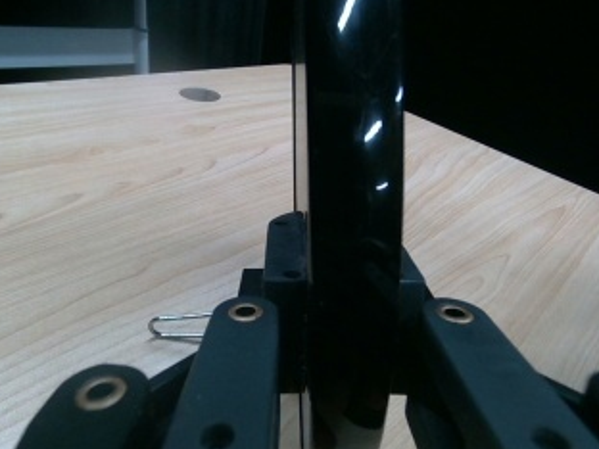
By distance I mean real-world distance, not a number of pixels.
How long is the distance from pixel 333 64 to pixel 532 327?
265 mm

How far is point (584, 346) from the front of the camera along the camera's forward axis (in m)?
0.260

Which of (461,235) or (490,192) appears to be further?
(490,192)

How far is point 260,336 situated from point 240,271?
0.191 metres

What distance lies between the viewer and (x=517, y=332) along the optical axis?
0.850 feet

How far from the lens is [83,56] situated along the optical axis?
1653mm

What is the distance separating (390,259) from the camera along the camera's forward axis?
65 mm

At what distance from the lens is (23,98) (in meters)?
0.401

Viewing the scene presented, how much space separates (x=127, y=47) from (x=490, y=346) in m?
2.013

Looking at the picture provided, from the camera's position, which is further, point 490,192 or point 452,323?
point 490,192

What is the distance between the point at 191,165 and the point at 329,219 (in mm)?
308

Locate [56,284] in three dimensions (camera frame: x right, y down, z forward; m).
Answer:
(-0.131, 0.033, 0.219)

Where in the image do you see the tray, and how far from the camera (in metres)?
(352, 187), 0.063 metres

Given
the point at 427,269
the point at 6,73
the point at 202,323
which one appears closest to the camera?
the point at 202,323

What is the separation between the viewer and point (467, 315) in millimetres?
75

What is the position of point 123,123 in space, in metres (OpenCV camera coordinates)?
(-0.170, -0.097, 0.396)

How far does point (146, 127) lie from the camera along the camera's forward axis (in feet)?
1.312

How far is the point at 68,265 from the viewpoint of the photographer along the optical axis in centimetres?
23.2
